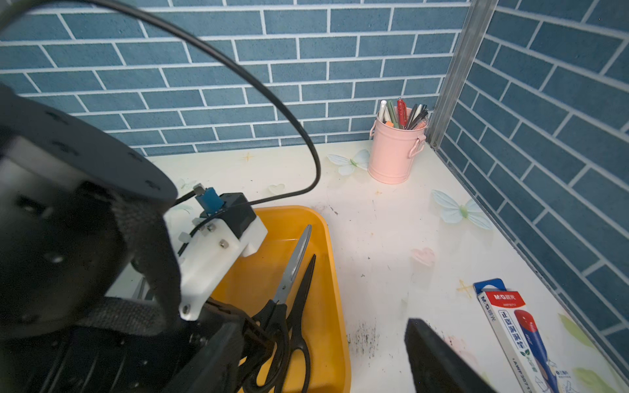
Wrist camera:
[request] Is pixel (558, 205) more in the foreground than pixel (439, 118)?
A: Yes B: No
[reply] A
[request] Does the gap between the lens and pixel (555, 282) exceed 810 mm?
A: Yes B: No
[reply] B
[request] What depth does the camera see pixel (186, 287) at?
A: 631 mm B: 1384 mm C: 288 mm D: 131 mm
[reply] D
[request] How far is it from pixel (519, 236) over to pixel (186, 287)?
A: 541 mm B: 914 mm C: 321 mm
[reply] A
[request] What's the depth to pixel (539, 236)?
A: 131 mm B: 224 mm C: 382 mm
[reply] C
